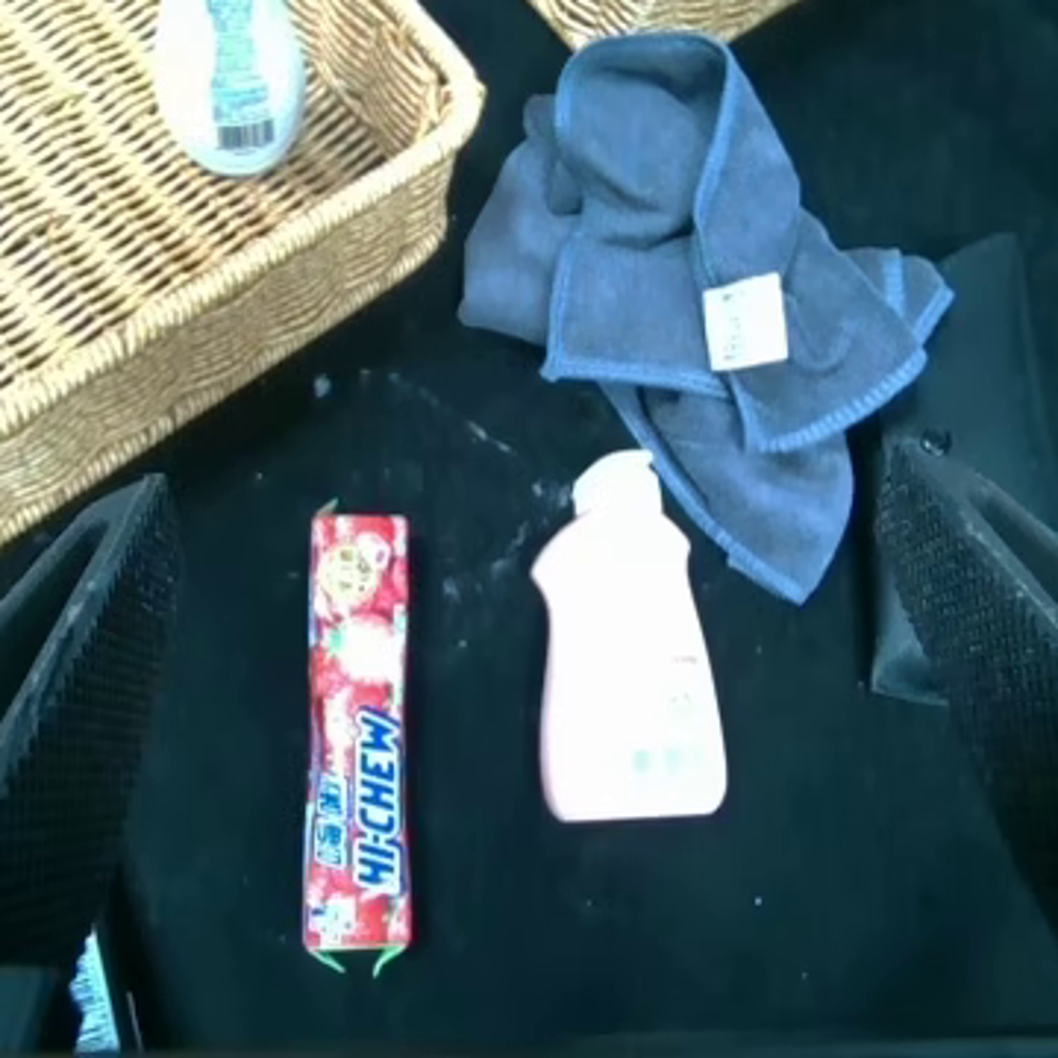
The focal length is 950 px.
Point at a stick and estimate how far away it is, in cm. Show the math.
Pixel: (360, 733)
Endpoints: (358, 515), (358, 950)
Size in pixels = 950 - 515 = 435 px
Physical size ≈ 12.5 cm
Depth = focal length * physical size / size in pixels = 950 * 12.5 / 435 = 27.3 cm
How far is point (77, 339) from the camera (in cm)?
31.1
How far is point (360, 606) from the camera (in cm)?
28.8
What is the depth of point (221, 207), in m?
0.34
